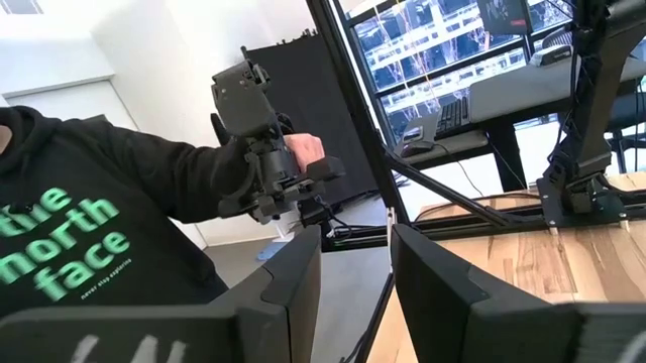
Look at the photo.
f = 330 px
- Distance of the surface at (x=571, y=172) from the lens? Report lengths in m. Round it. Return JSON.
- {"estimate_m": 0.6}
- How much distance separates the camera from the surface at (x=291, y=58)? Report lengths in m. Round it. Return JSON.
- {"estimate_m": 3.5}
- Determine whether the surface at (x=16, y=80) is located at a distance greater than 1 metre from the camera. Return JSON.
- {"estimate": true}
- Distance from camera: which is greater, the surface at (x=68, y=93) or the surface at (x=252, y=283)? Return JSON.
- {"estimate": "surface at (x=68, y=93)"}
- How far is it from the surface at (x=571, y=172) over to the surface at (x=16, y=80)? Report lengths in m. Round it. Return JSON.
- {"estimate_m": 3.9}
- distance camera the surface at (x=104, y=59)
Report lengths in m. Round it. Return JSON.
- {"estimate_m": 3.5}
